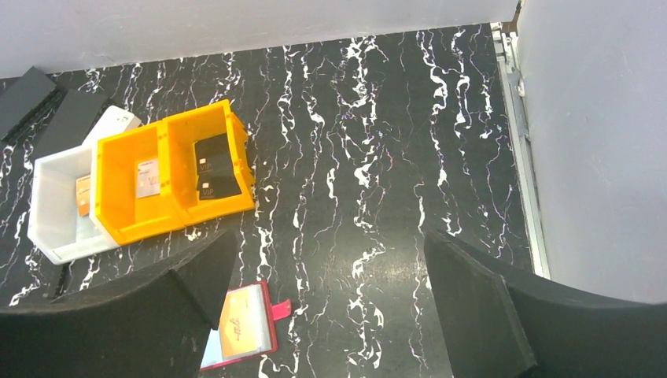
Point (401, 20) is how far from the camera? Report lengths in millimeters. around 628 mm
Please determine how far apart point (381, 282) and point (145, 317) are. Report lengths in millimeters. around 450 mm
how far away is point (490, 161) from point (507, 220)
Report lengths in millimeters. around 95 mm
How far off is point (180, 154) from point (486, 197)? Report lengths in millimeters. around 499 mm
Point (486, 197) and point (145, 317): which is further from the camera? point (486, 197)
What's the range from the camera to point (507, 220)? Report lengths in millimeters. around 499 mm
